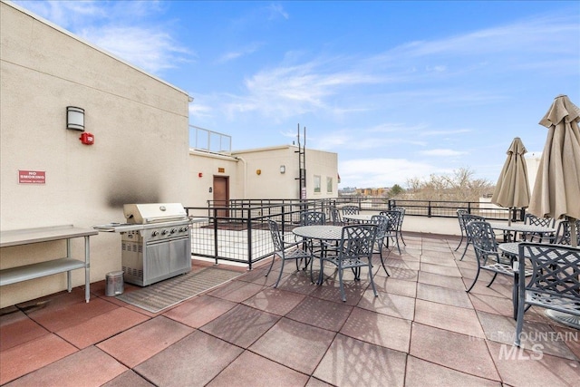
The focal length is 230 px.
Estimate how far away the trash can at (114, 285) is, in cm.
295.7
